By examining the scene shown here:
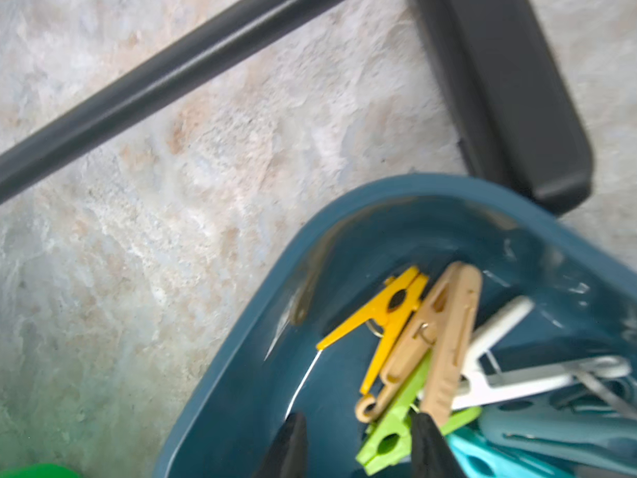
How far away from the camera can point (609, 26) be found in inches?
5.13

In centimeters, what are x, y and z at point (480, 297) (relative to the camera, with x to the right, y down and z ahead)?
(7.0, 2.3, 14.2)

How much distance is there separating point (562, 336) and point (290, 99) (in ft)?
0.529

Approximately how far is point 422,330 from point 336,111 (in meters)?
0.105

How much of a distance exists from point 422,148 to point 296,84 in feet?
0.234

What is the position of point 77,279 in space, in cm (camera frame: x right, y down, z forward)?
(-13.8, 2.2, 22.6)

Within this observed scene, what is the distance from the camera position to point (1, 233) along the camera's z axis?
246 mm

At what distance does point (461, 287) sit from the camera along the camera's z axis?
0.431 ft

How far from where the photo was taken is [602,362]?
0.120 metres

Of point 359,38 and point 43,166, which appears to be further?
point 43,166

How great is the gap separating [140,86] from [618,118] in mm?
210

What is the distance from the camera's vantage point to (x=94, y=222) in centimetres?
22.2

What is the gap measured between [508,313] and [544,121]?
70mm

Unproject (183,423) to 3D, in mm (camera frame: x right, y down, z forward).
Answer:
(-44, 57, 125)

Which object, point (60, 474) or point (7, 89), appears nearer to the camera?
point (60, 474)

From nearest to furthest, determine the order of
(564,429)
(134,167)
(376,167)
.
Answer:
(564,429)
(376,167)
(134,167)

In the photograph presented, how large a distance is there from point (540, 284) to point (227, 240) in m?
0.149

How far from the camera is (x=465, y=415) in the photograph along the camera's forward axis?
0.135m

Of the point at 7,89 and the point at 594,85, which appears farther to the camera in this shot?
the point at 7,89

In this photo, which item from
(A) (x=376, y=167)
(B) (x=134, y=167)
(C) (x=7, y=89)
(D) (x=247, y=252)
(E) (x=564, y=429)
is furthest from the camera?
(C) (x=7, y=89)

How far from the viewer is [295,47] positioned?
180 millimetres

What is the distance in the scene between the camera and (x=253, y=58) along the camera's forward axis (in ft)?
0.616

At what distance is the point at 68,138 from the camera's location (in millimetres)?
191
